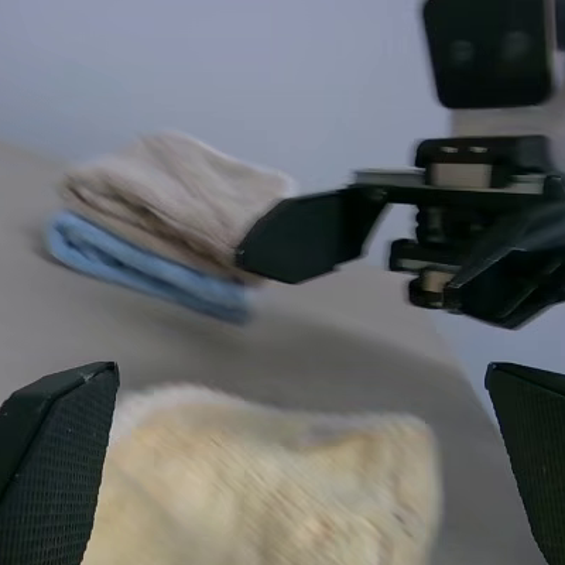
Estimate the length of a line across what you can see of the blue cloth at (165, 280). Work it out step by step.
True span ≈ 14.6 cm
Edges: (47, 230), (249, 316)
Span in pixels = √((249 − 47)² + (316 − 230)²) = 220 px
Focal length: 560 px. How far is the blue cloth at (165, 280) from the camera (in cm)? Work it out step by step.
Depth = focal length × true span ÷ span in pixels = 560 × 14.6 ÷ 220 = 37.2 cm
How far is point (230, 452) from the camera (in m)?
0.235
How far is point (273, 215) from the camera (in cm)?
18.8
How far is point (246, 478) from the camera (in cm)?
22.7
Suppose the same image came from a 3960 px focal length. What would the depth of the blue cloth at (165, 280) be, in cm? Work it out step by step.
Depth = focal length × true span ÷ span in pixels = 3960 × 14.6 ÷ 220 = 262.8 cm
